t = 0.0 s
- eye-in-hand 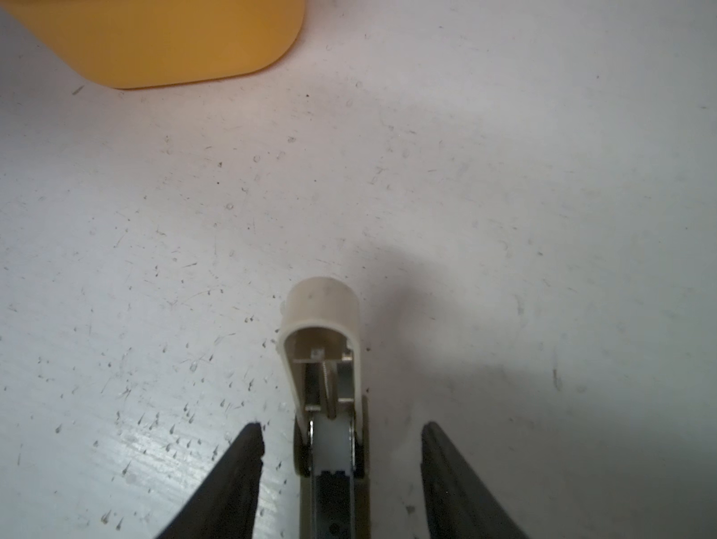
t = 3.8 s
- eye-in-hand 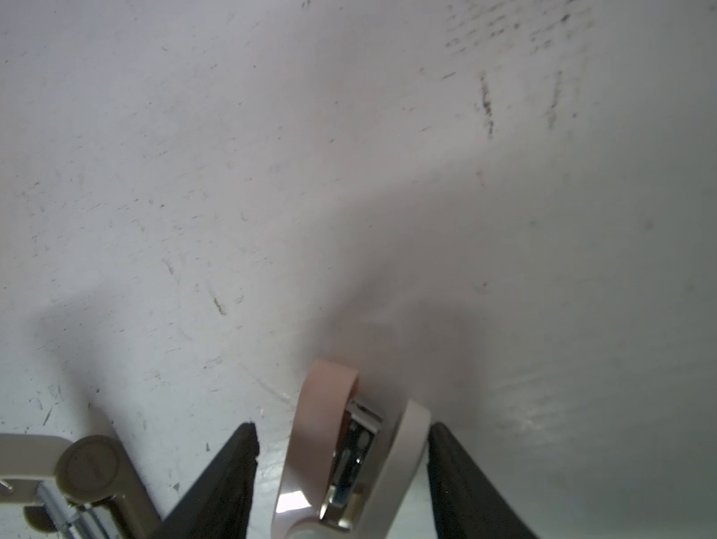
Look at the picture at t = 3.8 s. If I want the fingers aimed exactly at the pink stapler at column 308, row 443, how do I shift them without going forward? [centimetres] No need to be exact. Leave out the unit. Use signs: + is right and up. (-1, 0)
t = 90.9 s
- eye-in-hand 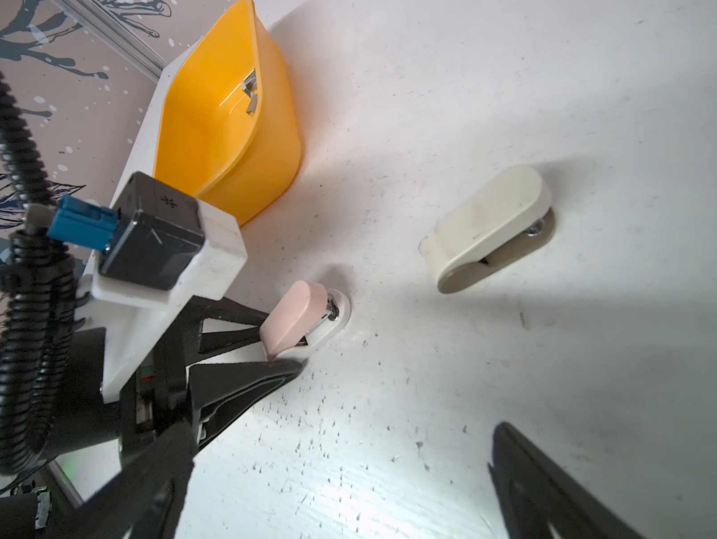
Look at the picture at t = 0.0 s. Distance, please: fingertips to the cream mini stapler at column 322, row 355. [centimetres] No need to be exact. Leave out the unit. 3
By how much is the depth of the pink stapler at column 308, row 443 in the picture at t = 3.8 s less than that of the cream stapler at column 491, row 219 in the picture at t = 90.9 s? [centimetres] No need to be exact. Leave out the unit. 4
